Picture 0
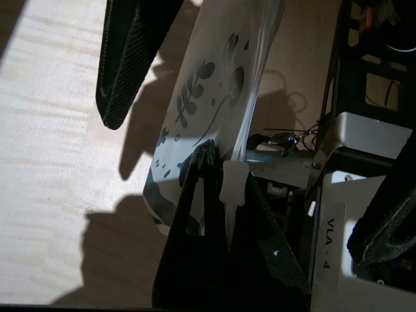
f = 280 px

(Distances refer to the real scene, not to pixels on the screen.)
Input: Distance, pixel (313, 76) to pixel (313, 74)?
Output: 1.0 cm.
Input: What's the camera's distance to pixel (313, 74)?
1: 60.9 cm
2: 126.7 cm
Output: 2
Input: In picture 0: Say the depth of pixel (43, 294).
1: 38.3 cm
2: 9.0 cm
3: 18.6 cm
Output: 3
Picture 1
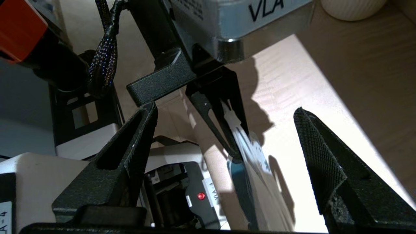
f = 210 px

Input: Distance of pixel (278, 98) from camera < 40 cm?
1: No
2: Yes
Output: 2
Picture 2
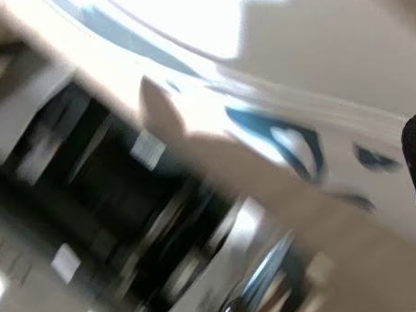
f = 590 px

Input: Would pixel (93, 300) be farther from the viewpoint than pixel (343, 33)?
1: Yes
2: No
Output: 1
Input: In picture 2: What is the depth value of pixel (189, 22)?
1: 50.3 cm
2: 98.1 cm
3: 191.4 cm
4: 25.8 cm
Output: 4
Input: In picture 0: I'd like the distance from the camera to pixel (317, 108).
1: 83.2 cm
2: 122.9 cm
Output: 2
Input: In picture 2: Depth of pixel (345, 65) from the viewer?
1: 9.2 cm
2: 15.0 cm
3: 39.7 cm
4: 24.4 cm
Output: 4
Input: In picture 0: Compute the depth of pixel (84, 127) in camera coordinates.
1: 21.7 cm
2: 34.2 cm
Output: 1
